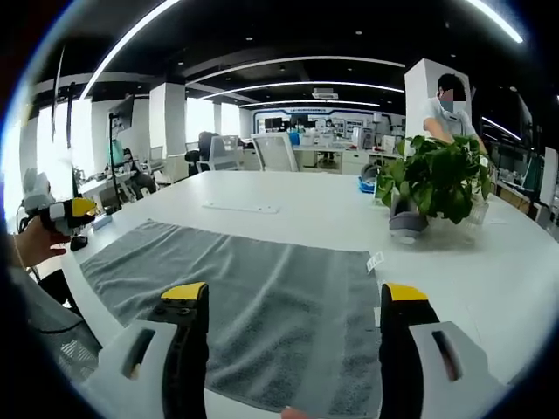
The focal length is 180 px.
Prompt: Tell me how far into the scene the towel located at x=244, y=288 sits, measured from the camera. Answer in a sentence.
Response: I'd estimate 0.29m.

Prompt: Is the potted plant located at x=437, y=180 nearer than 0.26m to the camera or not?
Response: No.

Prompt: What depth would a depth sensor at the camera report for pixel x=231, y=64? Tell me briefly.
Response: Approximately 3.32m.

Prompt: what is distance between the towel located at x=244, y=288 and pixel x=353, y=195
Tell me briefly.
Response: Approximately 0.59m.

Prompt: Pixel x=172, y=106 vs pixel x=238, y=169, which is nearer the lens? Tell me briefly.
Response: Going with pixel x=238, y=169.

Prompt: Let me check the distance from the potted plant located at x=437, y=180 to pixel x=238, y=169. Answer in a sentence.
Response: That's roughly 2.67m.

